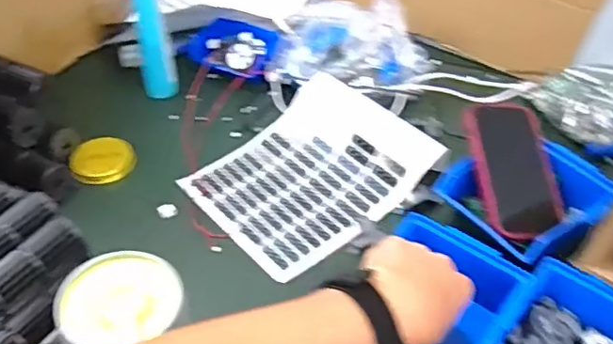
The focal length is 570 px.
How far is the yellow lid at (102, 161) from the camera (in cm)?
68.1
